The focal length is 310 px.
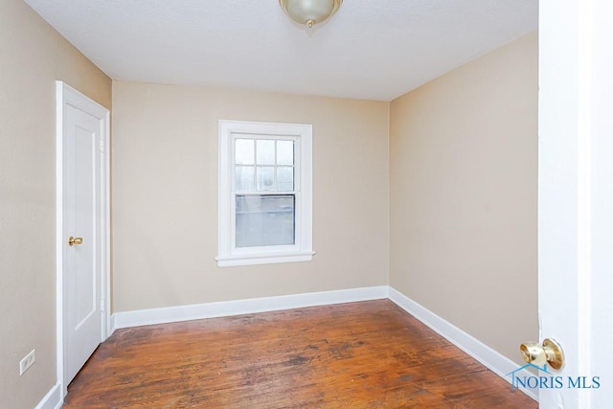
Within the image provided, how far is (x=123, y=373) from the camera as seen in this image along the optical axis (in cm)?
243

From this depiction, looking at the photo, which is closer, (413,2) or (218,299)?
(413,2)

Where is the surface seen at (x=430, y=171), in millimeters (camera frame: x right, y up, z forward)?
(1260, 331, 3189)

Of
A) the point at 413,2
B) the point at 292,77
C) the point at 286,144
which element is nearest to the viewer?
the point at 413,2

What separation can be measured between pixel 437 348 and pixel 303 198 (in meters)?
2.02

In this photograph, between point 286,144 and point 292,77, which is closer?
point 292,77

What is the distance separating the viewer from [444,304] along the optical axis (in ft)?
9.89

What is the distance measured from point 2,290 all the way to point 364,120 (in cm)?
353

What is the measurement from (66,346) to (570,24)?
9.92 ft

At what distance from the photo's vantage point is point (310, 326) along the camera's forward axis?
3.22 metres

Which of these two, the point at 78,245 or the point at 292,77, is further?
the point at 292,77

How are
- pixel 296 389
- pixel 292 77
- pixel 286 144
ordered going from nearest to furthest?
pixel 296 389, pixel 292 77, pixel 286 144

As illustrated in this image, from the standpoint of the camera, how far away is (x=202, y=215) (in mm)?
3398

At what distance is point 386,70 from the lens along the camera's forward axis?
2865 mm

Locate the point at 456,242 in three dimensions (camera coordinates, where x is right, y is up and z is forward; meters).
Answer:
(1.37, -0.35, 2.87)

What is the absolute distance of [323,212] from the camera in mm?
3773

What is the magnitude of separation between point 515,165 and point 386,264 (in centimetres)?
210

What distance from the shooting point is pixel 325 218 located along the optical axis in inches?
149

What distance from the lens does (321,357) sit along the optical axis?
2.63m

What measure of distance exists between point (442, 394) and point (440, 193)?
5.61 ft

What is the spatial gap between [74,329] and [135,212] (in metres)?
1.22

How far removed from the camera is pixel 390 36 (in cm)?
223

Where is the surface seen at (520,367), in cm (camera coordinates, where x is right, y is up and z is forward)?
(151, -115, 221)
